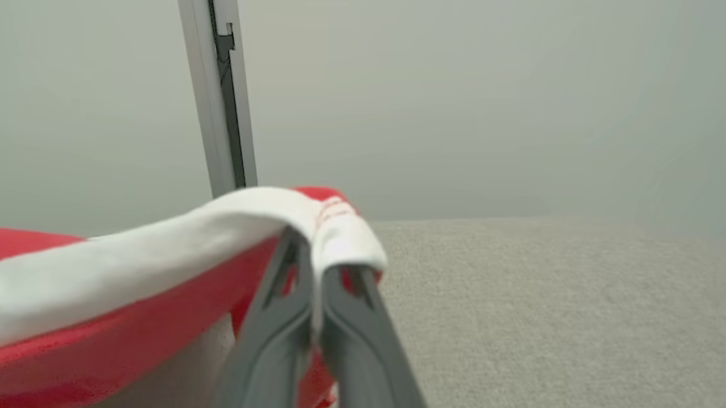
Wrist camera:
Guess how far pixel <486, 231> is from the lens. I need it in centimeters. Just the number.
41.9
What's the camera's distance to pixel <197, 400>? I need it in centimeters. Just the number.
24.2
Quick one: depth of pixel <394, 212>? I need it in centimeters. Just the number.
75.6
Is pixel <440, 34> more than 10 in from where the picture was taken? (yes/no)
yes
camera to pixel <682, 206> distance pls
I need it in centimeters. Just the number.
76.9
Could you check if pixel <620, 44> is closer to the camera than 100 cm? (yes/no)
yes
